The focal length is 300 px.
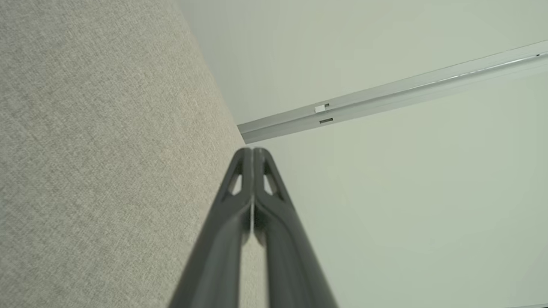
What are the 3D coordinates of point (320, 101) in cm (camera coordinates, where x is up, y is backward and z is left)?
(13.1, -74.3, -11.4)

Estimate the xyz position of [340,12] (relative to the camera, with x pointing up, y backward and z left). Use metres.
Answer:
(0.300, -0.622, -0.139)

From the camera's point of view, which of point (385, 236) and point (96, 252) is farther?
point (385, 236)

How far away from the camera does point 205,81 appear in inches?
13.93

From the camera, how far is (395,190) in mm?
883

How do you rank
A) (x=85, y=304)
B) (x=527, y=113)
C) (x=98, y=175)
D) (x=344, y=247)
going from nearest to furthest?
(x=85, y=304)
(x=98, y=175)
(x=527, y=113)
(x=344, y=247)

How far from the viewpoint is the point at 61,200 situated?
0.476ft

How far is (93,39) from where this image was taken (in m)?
0.185

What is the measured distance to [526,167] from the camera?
0.790 metres

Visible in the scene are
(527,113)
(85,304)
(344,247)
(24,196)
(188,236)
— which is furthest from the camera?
(344,247)

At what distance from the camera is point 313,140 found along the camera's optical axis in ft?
2.682

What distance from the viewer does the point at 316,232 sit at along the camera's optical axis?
3.325 ft

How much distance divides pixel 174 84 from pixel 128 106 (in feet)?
0.260

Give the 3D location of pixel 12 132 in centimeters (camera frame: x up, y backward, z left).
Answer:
(1.0, -12.7, 12.8)

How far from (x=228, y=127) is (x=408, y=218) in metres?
0.745

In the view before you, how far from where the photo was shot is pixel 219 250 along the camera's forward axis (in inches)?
2.56

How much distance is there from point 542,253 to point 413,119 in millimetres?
596

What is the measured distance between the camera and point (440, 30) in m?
0.631

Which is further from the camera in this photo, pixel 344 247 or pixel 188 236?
pixel 344 247

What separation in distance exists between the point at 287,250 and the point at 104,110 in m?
0.172

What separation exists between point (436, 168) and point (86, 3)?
2.830 ft

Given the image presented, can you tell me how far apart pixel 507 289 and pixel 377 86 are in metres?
0.844
